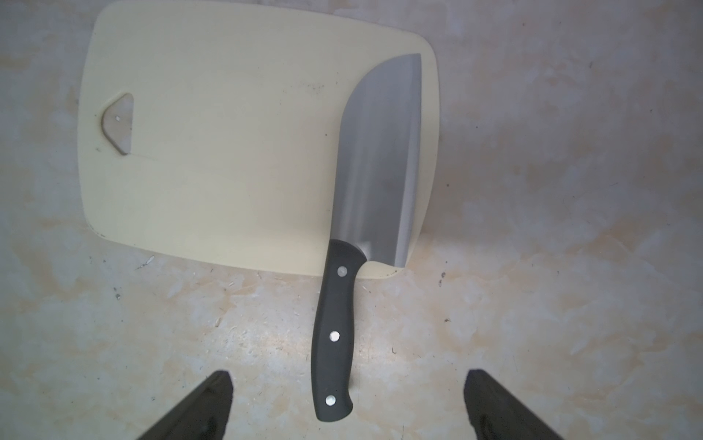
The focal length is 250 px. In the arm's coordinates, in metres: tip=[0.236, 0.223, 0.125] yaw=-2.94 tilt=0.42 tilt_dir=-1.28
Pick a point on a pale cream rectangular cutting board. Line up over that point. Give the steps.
Pale cream rectangular cutting board: at (227, 152)
Going straight down, the gripper lands at: (355, 288)
Offset right in the image ~ -0.102 m
Offset up in the image ~ 0.101 m
Image right, in the arm's axes = (cos(yaw), sin(yaw)) = (cos(-2.94), sin(-2.94)) = (-0.980, -0.200)
Image up, in the arm's axes = (-sin(yaw), cos(yaw)) = (0.200, -0.980)
Move = offset right * image right + offset up * image up = -0.102 * (-0.980, -0.200) + 0.101 * (0.200, -0.980) = (0.120, -0.079) m
New position = tip + move = (0.236, 0.223) + (0.120, -0.079) = (0.356, 0.144) m
Length of the move = sqrt(0.120**2 + (-0.079)**2) = 0.144 m
Lined up to begin with (within 0.02 m)? 0.144 >= 0.02, so no
